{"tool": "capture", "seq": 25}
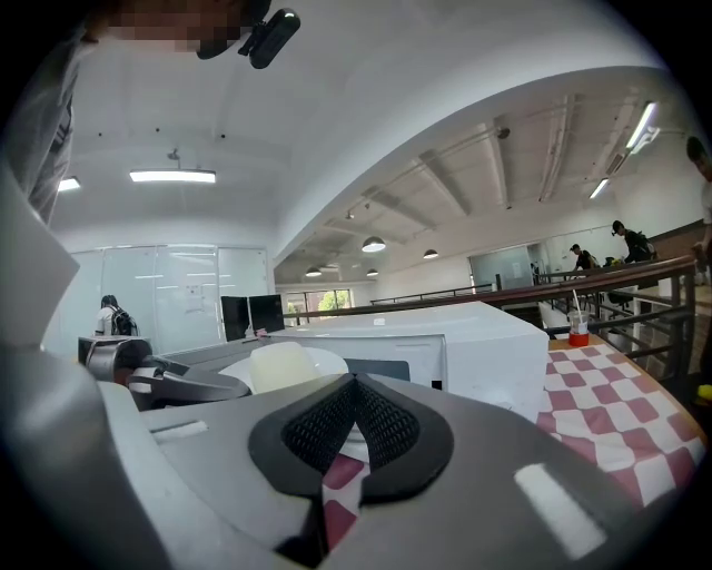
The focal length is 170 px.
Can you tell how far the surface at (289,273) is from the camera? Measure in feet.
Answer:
Around 15.4 feet.
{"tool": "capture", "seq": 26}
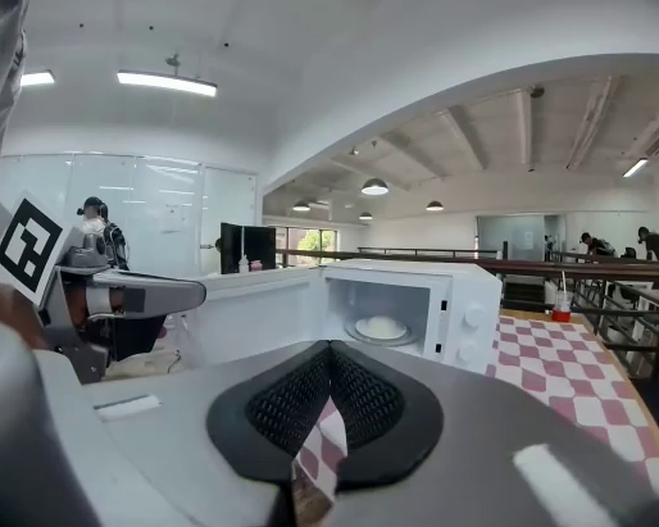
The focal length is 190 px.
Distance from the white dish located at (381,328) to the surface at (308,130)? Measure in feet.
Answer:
approx 8.7 feet
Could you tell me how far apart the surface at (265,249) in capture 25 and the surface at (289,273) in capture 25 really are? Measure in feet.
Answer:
About 5.1 feet apart.
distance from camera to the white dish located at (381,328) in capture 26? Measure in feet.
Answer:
It's about 1.8 feet away.
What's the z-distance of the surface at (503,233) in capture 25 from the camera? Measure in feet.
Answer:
It's roughly 11.9 feet from the lens.
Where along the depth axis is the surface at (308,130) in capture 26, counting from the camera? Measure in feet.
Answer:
7.4 feet, roughly.
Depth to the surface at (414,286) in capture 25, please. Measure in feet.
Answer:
The depth is 16.9 feet.
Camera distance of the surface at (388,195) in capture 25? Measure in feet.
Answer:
Somewhere near 11.7 feet.
